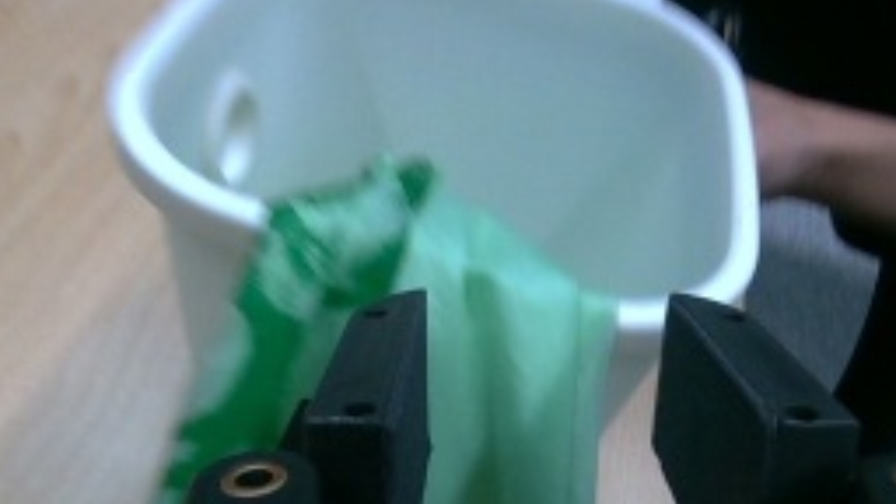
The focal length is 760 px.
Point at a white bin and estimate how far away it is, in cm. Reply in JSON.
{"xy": [365, 40], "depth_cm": 22.1}
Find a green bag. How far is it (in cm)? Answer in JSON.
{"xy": [540, 344], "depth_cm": 10.9}
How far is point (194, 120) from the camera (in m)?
0.171
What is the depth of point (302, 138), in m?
0.228
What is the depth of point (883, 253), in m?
0.422
